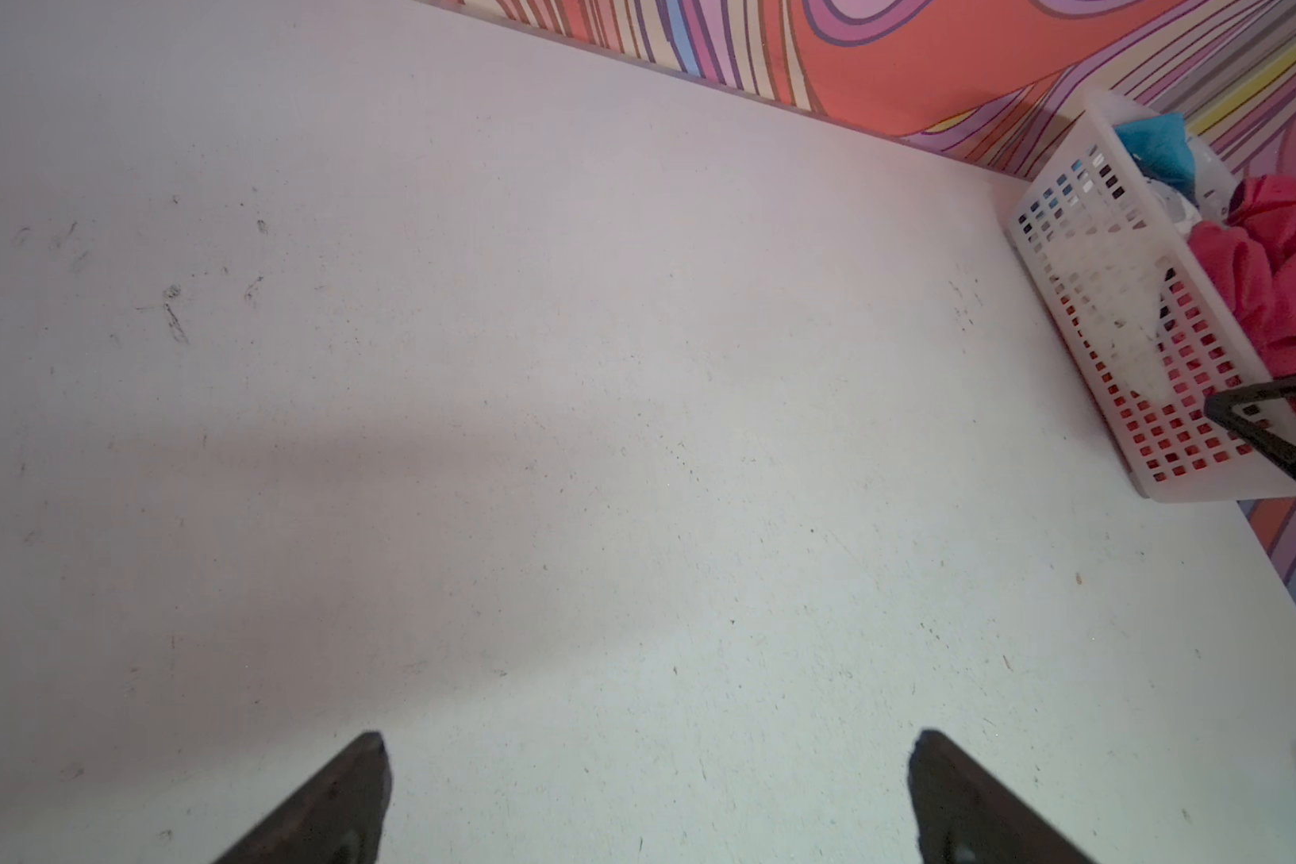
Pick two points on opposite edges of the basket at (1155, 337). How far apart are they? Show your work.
Real span ≈ 30.2 cm
Edges: (1065, 135), (1223, 498)
Span in the image = √((1223 − 1065)² + (498 − 135)²) = 396 px
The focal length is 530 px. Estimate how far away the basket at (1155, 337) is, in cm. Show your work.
Depth = focal length × real span / span in the image = 530 × 30.2 / 396 = 40.4 cm
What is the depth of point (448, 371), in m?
0.232
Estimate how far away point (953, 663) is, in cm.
29.0
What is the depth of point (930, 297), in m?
0.422
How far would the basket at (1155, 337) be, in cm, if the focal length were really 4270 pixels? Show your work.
Depth = focal length × real span / span in the image = 4270 × 30.2 / 396 = 325.6 cm
